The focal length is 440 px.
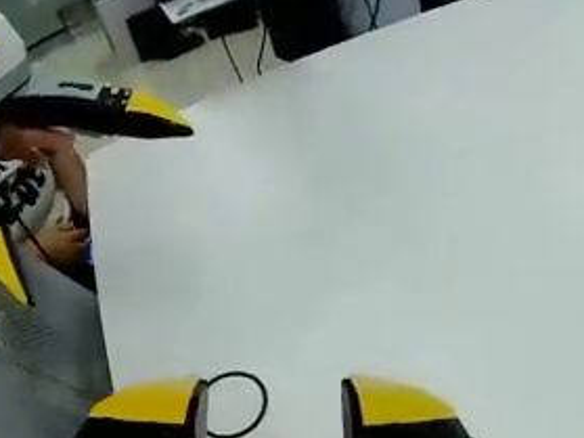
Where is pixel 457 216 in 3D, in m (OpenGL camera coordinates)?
(0.119, 0.000, -0.306)

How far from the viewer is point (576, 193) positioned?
0.287 metres

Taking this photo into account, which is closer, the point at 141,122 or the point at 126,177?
the point at 141,122

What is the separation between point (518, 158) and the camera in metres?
0.336

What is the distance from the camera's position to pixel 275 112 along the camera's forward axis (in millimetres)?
511

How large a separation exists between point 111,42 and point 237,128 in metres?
3.846

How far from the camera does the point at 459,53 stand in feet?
1.701

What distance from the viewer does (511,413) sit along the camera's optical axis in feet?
0.624

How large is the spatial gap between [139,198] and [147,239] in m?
0.077

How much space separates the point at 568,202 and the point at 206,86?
2.783 metres

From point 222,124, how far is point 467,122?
0.924ft

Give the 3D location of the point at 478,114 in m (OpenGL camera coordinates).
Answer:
(0.184, 0.098, -0.400)

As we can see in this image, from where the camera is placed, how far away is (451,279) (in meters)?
0.267

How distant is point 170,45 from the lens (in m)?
3.657

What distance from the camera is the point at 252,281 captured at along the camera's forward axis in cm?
31.1

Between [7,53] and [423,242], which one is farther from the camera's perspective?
[423,242]

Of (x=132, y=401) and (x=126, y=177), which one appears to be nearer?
(x=132, y=401)

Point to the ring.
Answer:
[233, 403]
